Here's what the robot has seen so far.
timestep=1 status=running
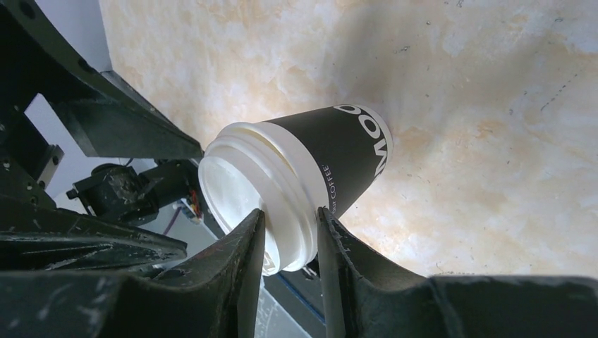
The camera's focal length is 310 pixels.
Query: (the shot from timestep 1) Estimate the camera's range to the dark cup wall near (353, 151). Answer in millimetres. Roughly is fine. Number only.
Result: 184
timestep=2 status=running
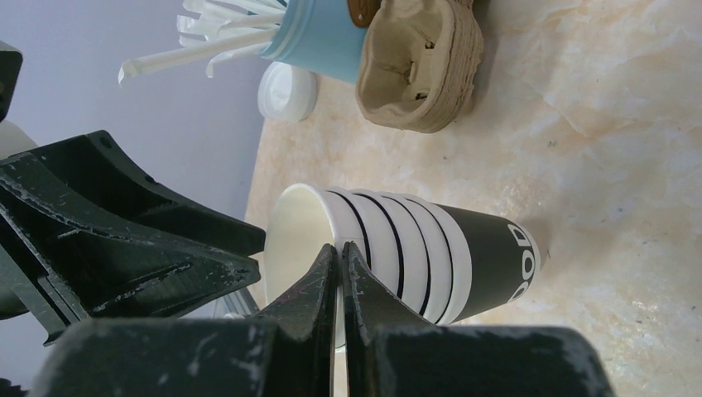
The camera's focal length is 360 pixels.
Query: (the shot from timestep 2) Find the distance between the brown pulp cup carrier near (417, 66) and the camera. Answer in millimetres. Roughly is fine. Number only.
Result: 337
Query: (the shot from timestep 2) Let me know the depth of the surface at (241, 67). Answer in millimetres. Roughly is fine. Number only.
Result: 702
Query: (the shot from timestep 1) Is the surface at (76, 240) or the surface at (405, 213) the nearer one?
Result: surface at (76, 240)
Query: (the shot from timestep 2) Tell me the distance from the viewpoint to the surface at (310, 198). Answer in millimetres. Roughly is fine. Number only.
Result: 177
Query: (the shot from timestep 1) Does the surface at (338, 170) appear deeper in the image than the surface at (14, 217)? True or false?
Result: true
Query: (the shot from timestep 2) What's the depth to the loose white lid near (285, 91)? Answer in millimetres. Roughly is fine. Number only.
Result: 550
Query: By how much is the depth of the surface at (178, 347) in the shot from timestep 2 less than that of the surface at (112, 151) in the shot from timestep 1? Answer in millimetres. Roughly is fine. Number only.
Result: 167
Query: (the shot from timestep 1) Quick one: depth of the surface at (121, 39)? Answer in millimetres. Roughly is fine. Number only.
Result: 488
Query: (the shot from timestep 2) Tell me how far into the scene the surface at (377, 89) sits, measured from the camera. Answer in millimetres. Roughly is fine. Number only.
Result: 339
